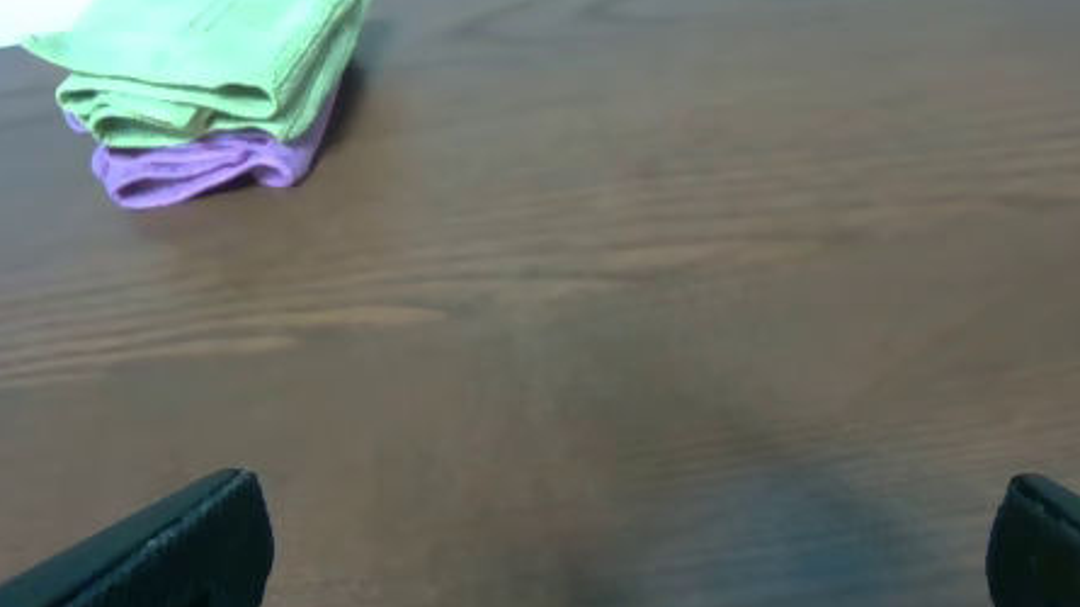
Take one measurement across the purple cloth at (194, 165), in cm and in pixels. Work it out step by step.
Real size ≈ 11.1 cm
Endpoints: (104, 186), (322, 136)
Apparent size = √((322 - 104)² + (186 - 136)²) = 224 px
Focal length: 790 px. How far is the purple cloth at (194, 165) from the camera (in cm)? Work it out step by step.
Distance = focal length × real size / apparent size = 790 × 11.1 / 224 = 39.1 cm
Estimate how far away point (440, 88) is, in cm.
46.5
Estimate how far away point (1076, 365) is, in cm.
27.6
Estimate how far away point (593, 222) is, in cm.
36.1
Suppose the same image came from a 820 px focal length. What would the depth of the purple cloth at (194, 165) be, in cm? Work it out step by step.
Distance = focal length × real size / apparent size = 820 × 11.1 / 224 = 40.6 cm
